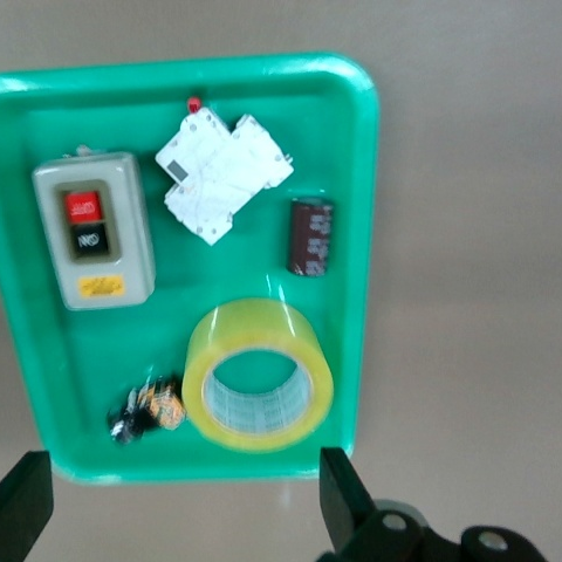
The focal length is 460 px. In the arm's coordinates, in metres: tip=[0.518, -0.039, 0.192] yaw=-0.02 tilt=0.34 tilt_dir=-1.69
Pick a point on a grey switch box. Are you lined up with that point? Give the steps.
Grey switch box: pixel (90, 228)
Going straight down, the gripper lands at: (211, 260)
Offset right in the picture: about -0.072 m
Offset up in the picture: about 0.042 m
Picture right, in the arm's axes = (cos(yaw), sin(yaw)) = (cos(-0.02), sin(-0.02)) = (1.000, -0.020)
Picture up, in the arm's axes = (-sin(yaw), cos(yaw)) = (0.020, 1.000)
Move = offset right * picture right + offset up * picture up = -0.072 * (1.000, -0.020) + 0.042 * (0.020, 1.000) = (-0.071, 0.043) m
Target = tip + move = (0.518, -0.039) + (-0.071, 0.043) = (0.447, 0.004) m
Length of the move = sqrt((-0.071)^2 + 0.043^2) = 0.083 m
Lined up (within 0.02 m)? 0.083 >= 0.02, so no
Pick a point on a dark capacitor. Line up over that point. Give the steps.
Dark capacitor: pixel (310, 233)
Going straight down, the gripper lands at: (211, 260)
Offset right in the picture: about 0.069 m
Offset up in the picture: about 0.029 m
Picture right, in the arm's axes = (cos(yaw), sin(yaw)) = (cos(-0.02), sin(-0.02)) = (1.000, -0.020)
Picture up, in the arm's axes = (-sin(yaw), cos(yaw)) = (0.020, 1.000)
Move = offset right * picture right + offset up * picture up = 0.069 * (1.000, -0.020) + 0.029 * (0.020, 1.000) = (0.070, 0.028) m
Target = tip + move = (0.518, -0.039) + (0.070, 0.028) = (0.588, -0.011) m
Length of the move = sqrt(0.070^2 + 0.028^2) = 0.075 m
Lined up already (within 0.02 m)? 0.075 >= 0.02, so no
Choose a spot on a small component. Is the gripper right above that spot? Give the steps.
Small component: pixel (145, 408)
Going straight down, the gripper lands at: (211, 260)
Offset right in the picture: about -0.055 m
Offset up in the picture: about -0.116 m
Picture right, in the arm's axes = (cos(yaw), sin(yaw)) = (cos(-0.02), sin(-0.02)) = (1.000, -0.020)
Picture up, in the arm's axes = (-sin(yaw), cos(yaw)) = (0.020, 1.000)
Move = offset right * picture right + offset up * picture up = -0.055 * (1.000, -0.020) + (-0.116) * (0.020, 1.000) = (-0.057, -0.115) m
Target = tip + move = (0.518, -0.039) + (-0.057, -0.115) = (0.461, -0.154) m
Length of the move = sqrt((-0.057)^2 + (-0.115)^2) = 0.128 m
Lined up (within 0.02 m)? 0.128 >= 0.02, so no
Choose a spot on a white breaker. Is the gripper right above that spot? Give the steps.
White breaker: pixel (224, 177)
Going straight down, the gripper lands at: (211, 260)
Offset right in the picture: about 0.012 m
Offset up in the picture: about 0.068 m
Picture right, in the arm's axes = (cos(yaw), sin(yaw)) = (cos(-0.02), sin(-0.02)) = (1.000, -0.020)
Picture up, in the arm's axes = (-sin(yaw), cos(yaw)) = (0.020, 1.000)
Move = offset right * picture right + offset up * picture up = 0.012 * (1.000, -0.020) + 0.068 * (0.020, 1.000) = (0.013, 0.068) m
Target = tip + move = (0.518, -0.039) + (0.013, 0.068) = (0.531, 0.029) m
Length of the move = sqrt(0.013^2 + 0.068^2) = 0.069 m
Lined up (within 0.02 m)? 0.069 >= 0.02, so no
